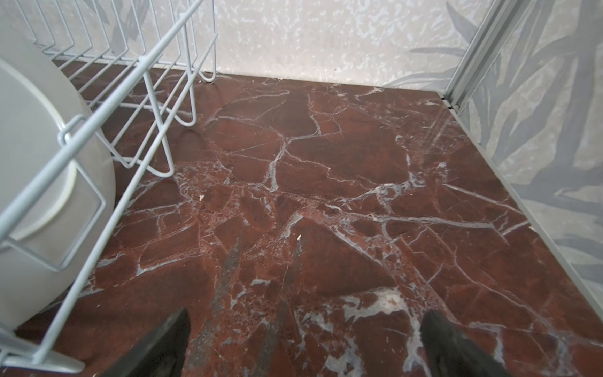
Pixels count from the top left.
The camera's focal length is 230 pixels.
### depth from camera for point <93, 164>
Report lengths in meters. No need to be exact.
0.18 m.

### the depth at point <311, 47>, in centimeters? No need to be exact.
40 cm.

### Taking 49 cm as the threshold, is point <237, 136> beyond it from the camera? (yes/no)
No.

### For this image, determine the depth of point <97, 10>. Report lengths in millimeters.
355 mm.

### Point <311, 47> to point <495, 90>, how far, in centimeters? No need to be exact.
31 cm.

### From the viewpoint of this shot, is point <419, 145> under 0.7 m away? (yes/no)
Yes.

